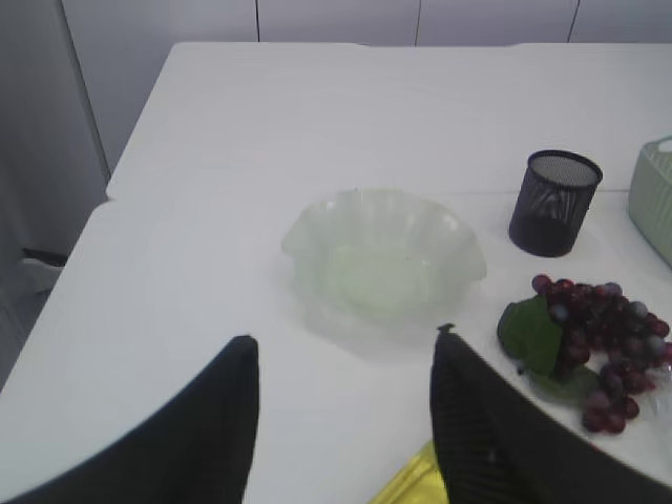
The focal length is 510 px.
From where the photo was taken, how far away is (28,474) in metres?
0.421

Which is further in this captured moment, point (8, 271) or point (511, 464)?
point (8, 271)

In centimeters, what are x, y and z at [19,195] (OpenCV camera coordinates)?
(-81.3, -10.1, 133.8)

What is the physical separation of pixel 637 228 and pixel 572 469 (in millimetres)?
716

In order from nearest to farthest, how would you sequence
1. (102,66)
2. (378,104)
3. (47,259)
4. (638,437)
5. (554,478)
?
1. (554,478)
2. (638,437)
3. (378,104)
4. (102,66)
5. (47,259)

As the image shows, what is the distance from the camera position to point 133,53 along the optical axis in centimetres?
117.6

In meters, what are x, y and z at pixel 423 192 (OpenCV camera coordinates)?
(0.126, -0.061, 0.743)

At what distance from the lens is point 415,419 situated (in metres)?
0.465

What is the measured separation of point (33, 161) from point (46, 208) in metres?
0.141

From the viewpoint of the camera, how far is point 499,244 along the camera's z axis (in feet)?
2.153

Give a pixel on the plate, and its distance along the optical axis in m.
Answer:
(383, 257), 0.625 m

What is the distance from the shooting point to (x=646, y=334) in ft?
1.592

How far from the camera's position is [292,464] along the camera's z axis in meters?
0.431

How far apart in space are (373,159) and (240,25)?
0.571m

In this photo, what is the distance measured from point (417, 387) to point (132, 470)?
17.69 inches

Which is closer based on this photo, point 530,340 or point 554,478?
point 554,478

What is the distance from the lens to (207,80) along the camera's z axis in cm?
103.5

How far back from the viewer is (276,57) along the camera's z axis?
1144mm
